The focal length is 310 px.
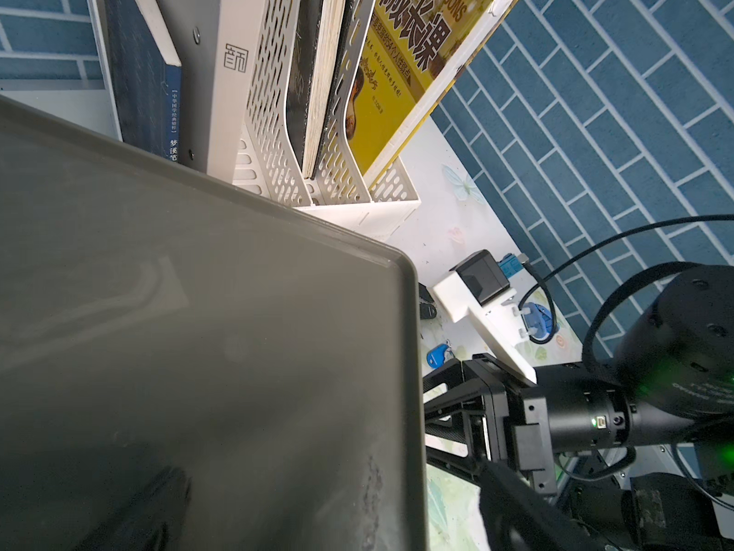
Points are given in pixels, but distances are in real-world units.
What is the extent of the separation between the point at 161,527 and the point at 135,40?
0.276 m

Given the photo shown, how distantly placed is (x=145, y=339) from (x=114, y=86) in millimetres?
290

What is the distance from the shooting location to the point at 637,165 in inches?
22.34

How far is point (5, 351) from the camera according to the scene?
0.081 meters

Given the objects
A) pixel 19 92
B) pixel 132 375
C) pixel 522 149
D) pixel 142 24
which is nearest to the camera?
pixel 132 375

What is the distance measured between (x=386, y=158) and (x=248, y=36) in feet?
0.906

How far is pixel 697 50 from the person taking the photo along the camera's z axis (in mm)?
500

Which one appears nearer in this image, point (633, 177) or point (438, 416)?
point (438, 416)

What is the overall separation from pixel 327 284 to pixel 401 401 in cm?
6.1

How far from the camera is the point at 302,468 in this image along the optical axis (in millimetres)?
108

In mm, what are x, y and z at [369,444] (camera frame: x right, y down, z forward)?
(0, 65, 124)

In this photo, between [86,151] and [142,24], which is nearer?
[86,151]

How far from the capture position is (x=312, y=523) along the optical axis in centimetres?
10.2

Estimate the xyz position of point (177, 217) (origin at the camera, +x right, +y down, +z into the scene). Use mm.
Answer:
(-81, -23, 124)

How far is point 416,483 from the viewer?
0.125 metres

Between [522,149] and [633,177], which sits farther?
[522,149]

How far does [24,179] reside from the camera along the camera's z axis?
101mm

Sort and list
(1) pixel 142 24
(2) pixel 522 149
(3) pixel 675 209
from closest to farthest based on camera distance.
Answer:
(1) pixel 142 24 → (3) pixel 675 209 → (2) pixel 522 149

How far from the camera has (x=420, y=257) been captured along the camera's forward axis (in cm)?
51.7

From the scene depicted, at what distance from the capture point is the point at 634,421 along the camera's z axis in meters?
0.215

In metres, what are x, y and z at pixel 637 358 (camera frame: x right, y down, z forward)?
(0.163, 0.048, 0.205)

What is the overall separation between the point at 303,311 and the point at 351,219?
0.865 feet

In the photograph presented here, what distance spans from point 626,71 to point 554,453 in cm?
58.7
